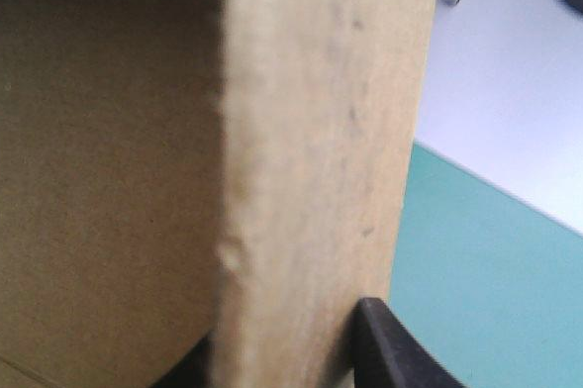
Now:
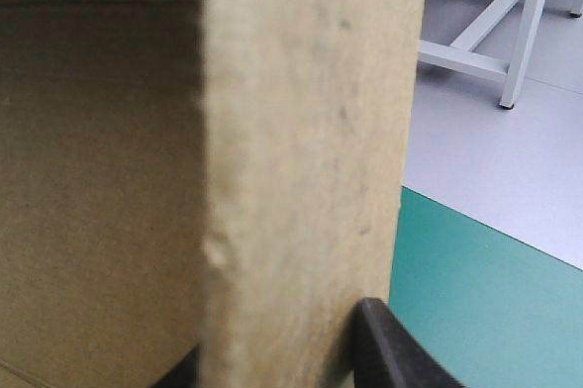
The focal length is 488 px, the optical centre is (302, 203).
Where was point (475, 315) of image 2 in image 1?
[412, 252]
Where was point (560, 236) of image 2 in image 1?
[486, 148]
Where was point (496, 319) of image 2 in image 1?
[433, 255]
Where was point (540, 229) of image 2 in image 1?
[468, 141]
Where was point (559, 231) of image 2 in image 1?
[485, 143]
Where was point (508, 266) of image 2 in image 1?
[447, 198]
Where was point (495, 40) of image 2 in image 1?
out of view
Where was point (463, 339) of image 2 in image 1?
[399, 278]
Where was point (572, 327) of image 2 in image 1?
[509, 262]
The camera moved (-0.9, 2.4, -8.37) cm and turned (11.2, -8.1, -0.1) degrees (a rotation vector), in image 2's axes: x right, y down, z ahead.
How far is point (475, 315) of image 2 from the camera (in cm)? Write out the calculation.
Same point in image 1: (412, 252)
Lens distortion: small
With the camera's turn undone = (412, 252) rotated by (-11.2, 8.1, 0.1) degrees = (494, 357)
Shift in y = 357 − 315 = 42 px
Pixels from centre = 357 − 203 = 154 px
Depth = (focal length × move down − pixels from centre × move ahead) ÷ shift = (488 × 2.4 − 154 × (-8.37)) ÷ 42 = (1171.2 − (-1288.98)) ÷ 42 = 2460.18 ÷ 42 = 58.6 cm
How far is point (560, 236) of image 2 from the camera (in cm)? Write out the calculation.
Same point in image 1: (486, 148)
Lens distortion: small
With the camera's turn undone = (486, 148) rotated by (-11.2, 8.1, 0.1) degrees = (569, 244)
Shift in x = 569 − 560 = 9 px, too small to triangulate
Depth ≈ 169.0 cm
